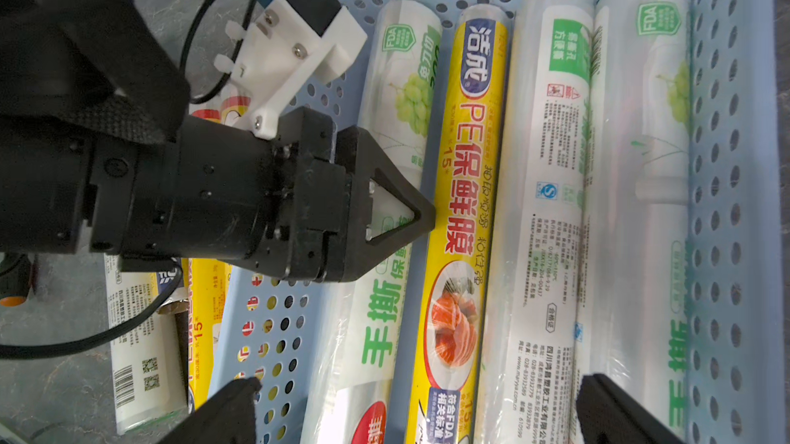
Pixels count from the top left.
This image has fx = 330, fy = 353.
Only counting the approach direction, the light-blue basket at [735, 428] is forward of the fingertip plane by 1.5 cm.
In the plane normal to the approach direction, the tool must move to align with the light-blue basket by 11.7 cm right and 3.1 cm down.
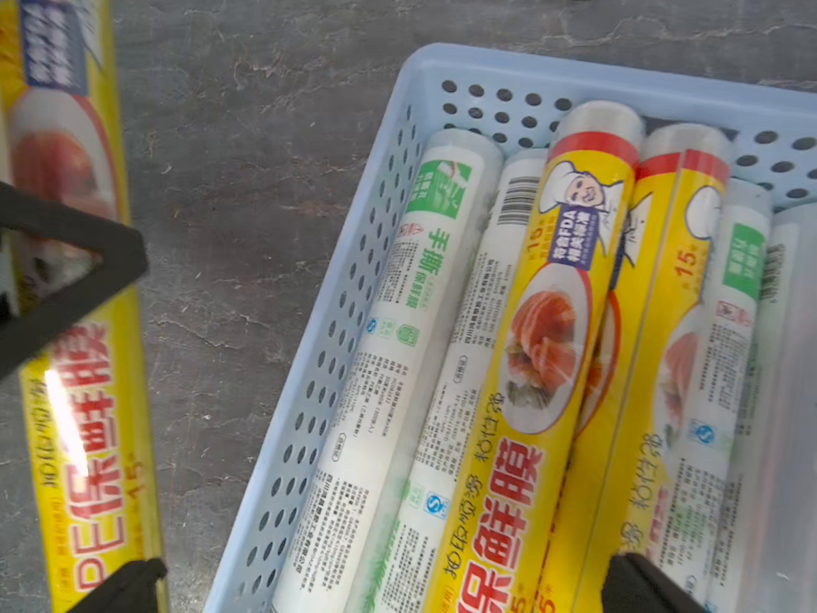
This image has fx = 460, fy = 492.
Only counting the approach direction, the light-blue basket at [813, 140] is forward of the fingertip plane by 15.9 cm.
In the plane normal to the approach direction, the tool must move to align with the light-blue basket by 19.3 cm right and 7.0 cm up.
